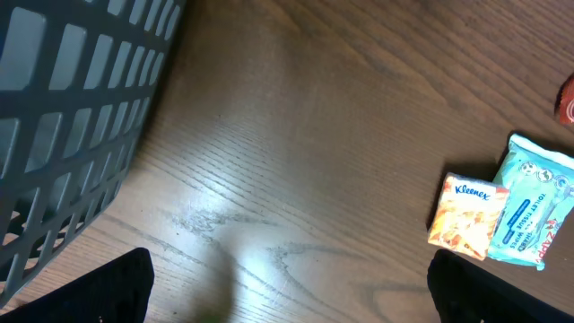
Operator: Along the approach axis only, how far from the fingertips to the small packet at pixel (473,198)?
A: 8 cm B: 34 cm C: 17 cm D: 4 cm
Robot: C
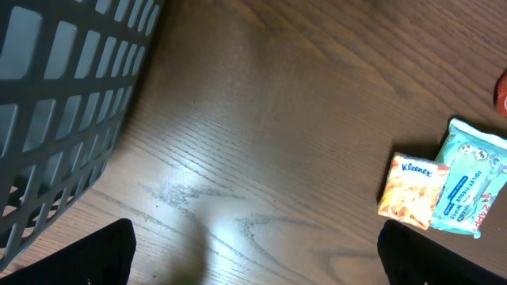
Operator: Along the approach axis only, how far from the fingertips to the teal packet at pixel (472,153)?
A: 7 cm B: 11 cm C: 18 cm D: 4 cm
Robot: C
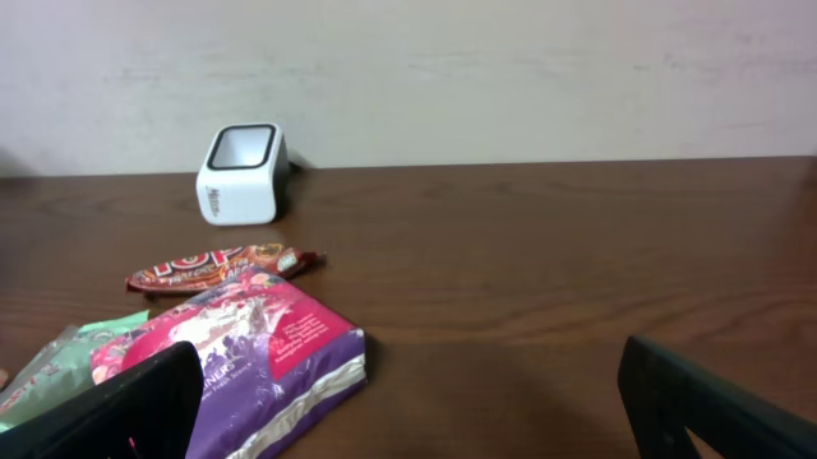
Operator: Along the approach axis only, how far from the fingertips to the teal packet at pixel (52,380)?
A: 12 cm B: 7 cm C: 3 cm D: 4 cm
Robot: A
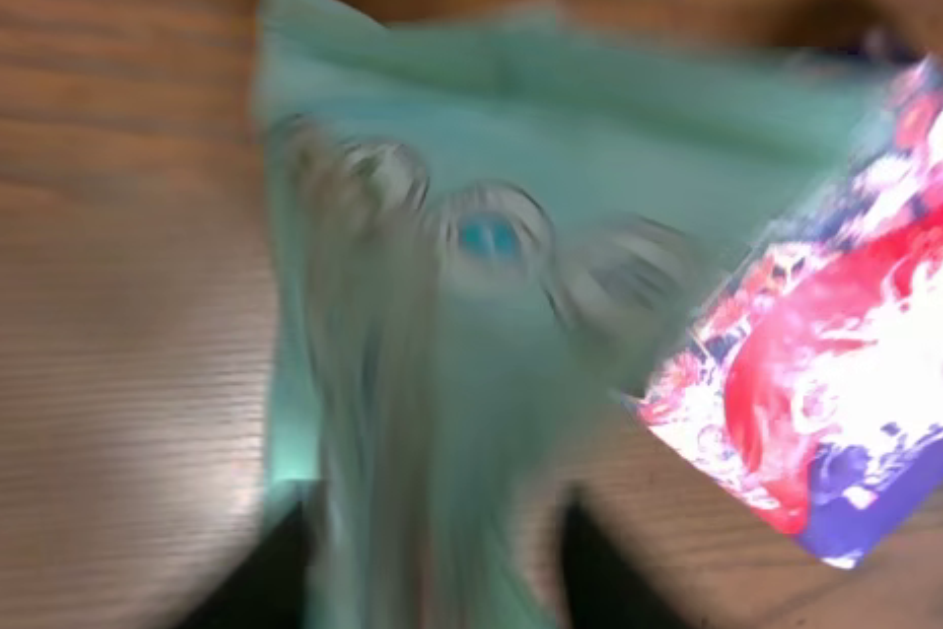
Operator: Along the approach axis only, how far from the fingertips to the teal packet at pixel (532,169)?
A: 6 cm B: 12 cm
Robot: B
